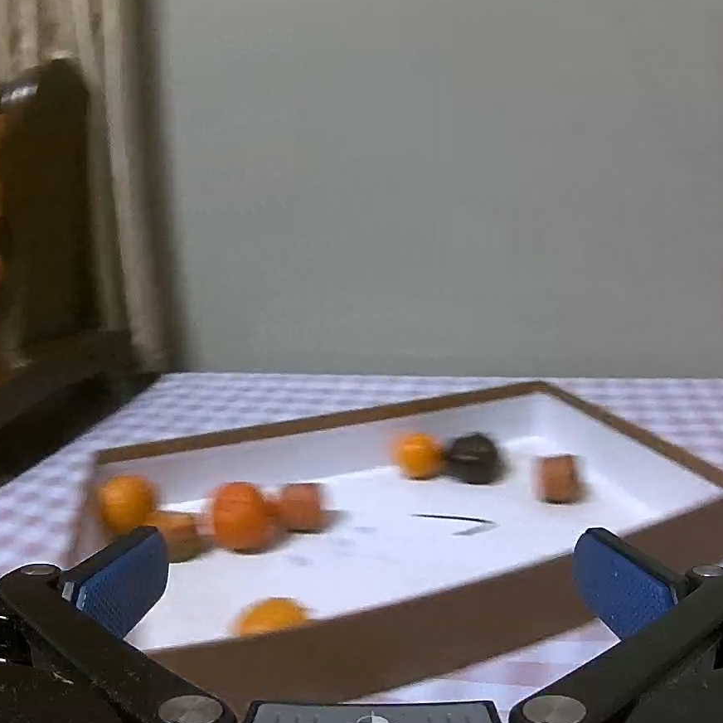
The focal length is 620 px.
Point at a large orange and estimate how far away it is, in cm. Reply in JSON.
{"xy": [241, 519], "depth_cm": 32.4}
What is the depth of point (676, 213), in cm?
56.4
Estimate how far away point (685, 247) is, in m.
0.571
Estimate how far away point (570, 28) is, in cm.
53.8
